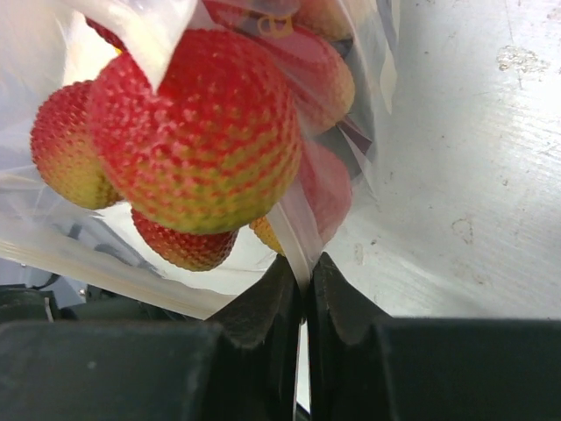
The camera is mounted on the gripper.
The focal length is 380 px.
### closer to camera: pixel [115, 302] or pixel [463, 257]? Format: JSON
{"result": "pixel [463, 257]"}

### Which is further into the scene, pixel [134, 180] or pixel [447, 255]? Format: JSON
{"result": "pixel [447, 255]"}

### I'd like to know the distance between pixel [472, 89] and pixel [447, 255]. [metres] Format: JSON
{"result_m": 0.081}

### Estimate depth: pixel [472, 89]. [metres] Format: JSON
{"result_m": 0.174}

